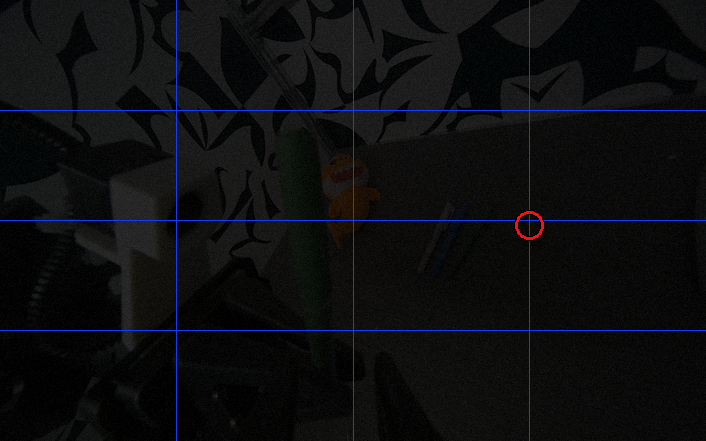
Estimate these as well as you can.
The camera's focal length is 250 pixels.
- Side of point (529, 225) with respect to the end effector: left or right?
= right
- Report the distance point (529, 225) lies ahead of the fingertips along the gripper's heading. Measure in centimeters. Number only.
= 25.7
